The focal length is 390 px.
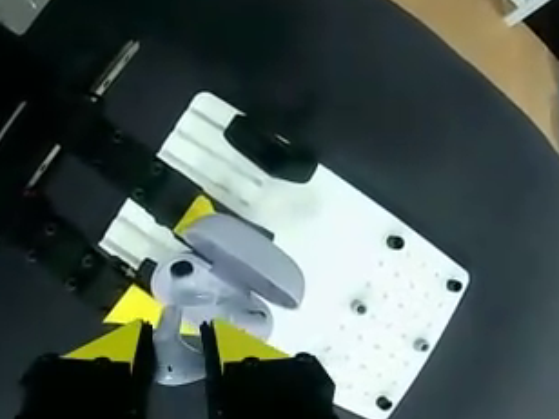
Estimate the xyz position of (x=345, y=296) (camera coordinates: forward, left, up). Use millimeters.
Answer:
(302, -55, -70)

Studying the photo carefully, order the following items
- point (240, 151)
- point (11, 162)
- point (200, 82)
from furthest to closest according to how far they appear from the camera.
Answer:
point (200, 82) > point (240, 151) > point (11, 162)

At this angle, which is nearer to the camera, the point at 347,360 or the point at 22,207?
the point at 22,207

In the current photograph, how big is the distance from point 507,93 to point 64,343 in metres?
1.606

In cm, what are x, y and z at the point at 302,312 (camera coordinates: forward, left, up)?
(29.4, -2.0, -8.0)

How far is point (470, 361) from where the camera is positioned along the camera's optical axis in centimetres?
34.3

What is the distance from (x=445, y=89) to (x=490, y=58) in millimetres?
1263

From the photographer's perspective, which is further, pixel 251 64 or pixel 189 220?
pixel 251 64

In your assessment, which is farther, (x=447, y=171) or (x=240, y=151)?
(x=447, y=171)

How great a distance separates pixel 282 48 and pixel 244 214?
0.474 feet

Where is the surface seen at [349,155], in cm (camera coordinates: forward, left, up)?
(31.5, -5.9, 4.4)

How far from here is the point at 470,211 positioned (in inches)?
13.53

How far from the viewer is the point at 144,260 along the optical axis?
25.1 centimetres

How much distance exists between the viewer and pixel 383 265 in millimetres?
311

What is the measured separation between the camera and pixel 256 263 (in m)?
0.129

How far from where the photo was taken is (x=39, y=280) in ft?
0.830

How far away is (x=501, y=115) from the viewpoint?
0.361 meters

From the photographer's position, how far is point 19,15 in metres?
0.233

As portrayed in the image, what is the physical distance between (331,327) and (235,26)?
260mm

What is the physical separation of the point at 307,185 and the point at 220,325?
0.196 meters

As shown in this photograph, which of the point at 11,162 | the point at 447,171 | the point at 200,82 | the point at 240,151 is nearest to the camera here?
the point at 11,162

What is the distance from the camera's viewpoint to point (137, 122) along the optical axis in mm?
276

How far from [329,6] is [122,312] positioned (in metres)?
0.312
